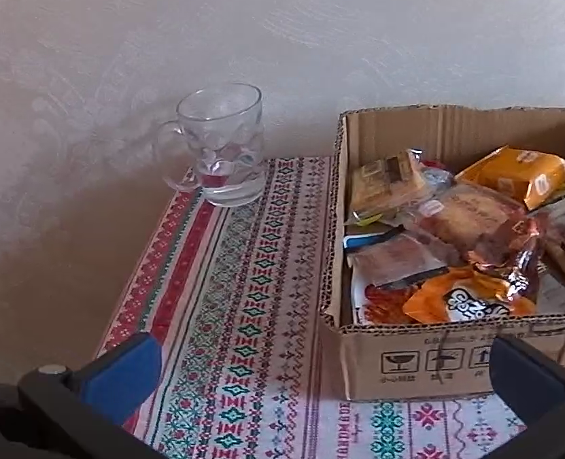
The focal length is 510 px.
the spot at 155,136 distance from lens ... 21.0 in.
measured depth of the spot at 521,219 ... 13.4 in.
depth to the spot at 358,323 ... 12.2 in.
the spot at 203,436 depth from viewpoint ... 11.3 in.
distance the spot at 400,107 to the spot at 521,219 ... 6.2 in.
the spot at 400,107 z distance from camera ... 17.2 in.
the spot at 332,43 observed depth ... 18.0 in.
